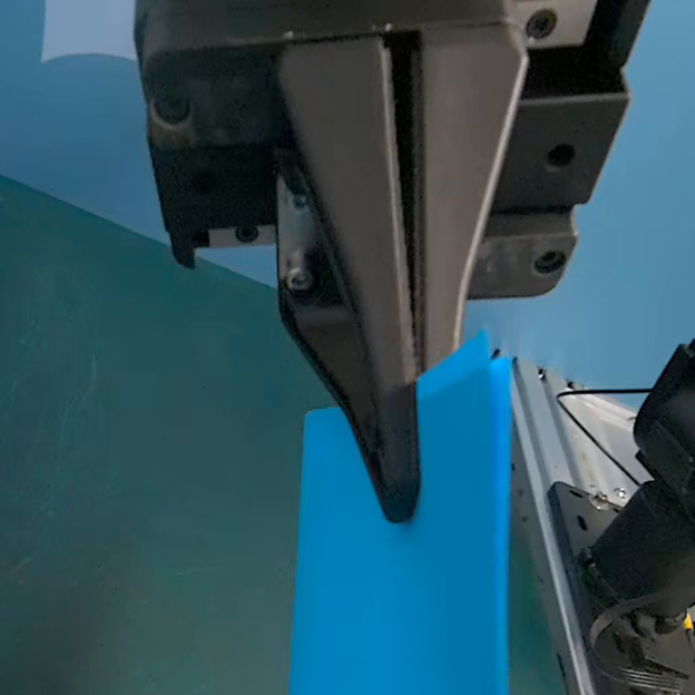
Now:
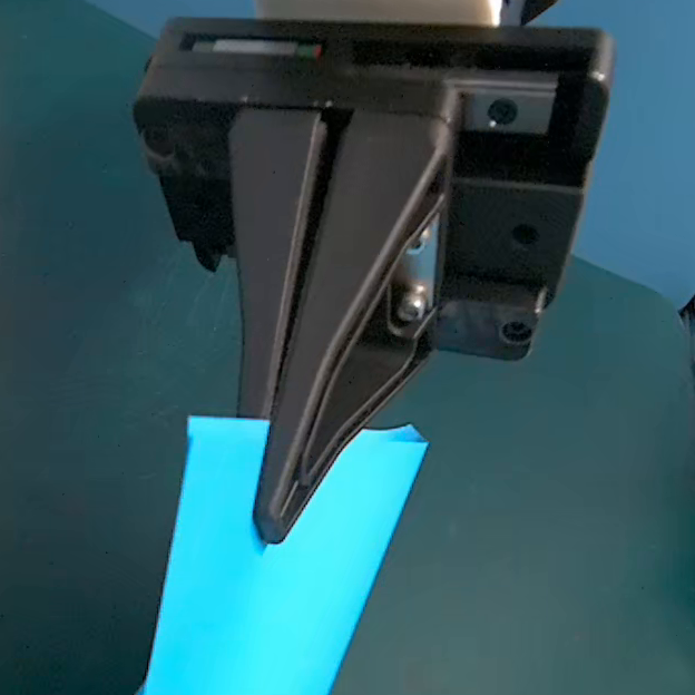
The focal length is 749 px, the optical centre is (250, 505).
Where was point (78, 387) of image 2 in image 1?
out of view
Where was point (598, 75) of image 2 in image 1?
moved
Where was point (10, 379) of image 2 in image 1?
out of view
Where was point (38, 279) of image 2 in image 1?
out of view
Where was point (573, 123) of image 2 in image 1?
moved
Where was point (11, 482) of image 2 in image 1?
out of view
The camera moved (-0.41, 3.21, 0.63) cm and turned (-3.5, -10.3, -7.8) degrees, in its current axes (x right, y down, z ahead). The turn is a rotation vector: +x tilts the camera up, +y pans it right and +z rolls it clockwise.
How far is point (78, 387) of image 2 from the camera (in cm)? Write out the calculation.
In image 1: out of view, so can't triangulate
Estimated depth ≈ 31.1 cm
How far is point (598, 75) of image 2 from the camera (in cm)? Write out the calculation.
In image 1: it moved, so can't triangulate
Estimated depth ≈ 14.9 cm
